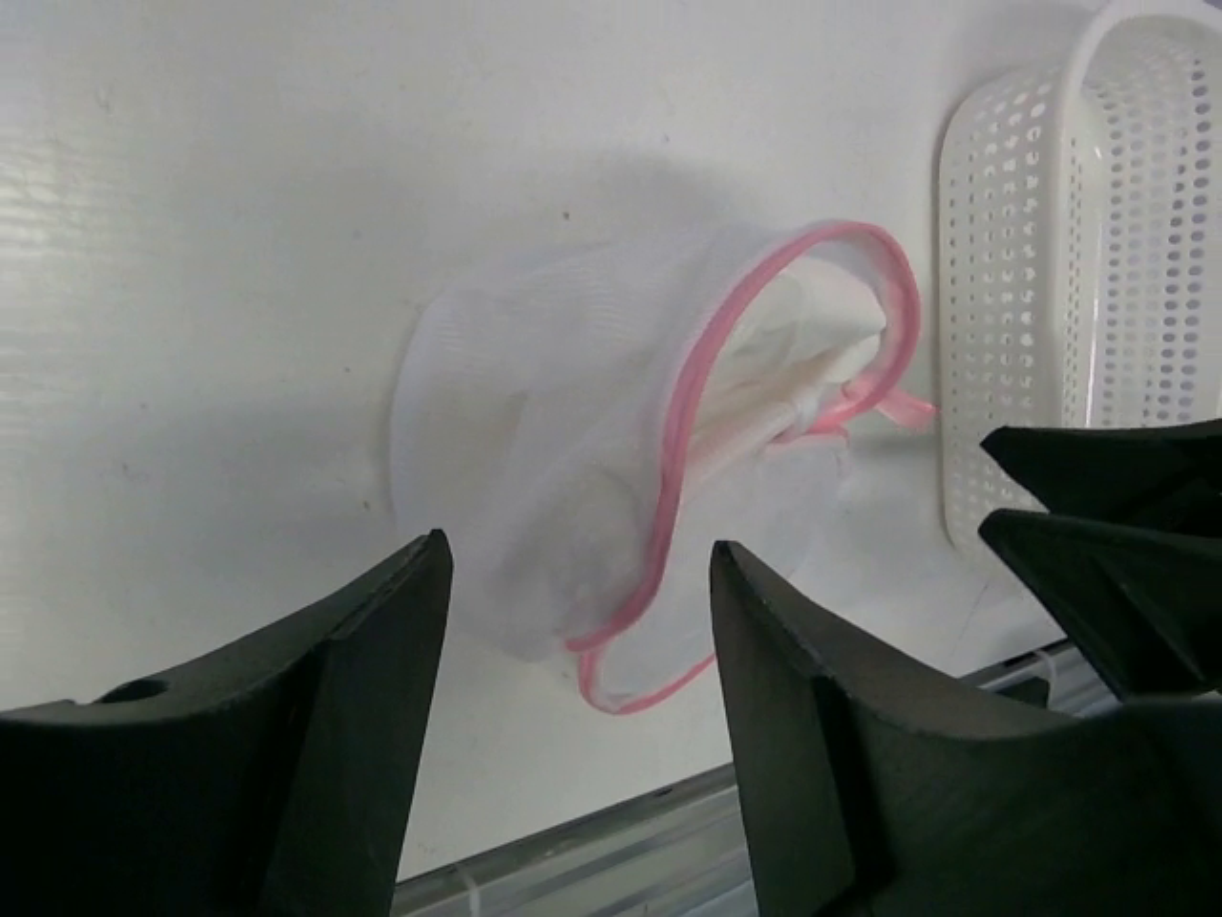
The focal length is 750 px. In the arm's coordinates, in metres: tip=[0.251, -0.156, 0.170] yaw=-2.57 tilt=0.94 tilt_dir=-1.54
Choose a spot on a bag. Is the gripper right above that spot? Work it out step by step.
Bag: pixel (621, 405)
Where the gripper would land: (351, 466)
Gap right in the picture: about 0.113 m
Gap up in the picture: about 0.022 m
Picture right, in the arm's axes = (cos(yaw), sin(yaw)) = (cos(-2.57), sin(-2.57)) = (-0.841, -0.541)
Picture up, in the arm's axes = (-sin(yaw), cos(yaw)) = (0.541, -0.841)
Move = gap right * picture right + gap up * picture up = 0.113 * (-0.841, -0.541) + 0.022 * (0.541, -0.841) = (-0.083, -0.080) m
Target = tip + move = (0.251, -0.156) + (-0.083, -0.080) = (0.168, -0.236) m
Length of the move = sqrt((-0.083)^2 + (-0.080)^2) = 0.115 m
Lined up (within 0.02 m)? 0.115 >= 0.02, so no
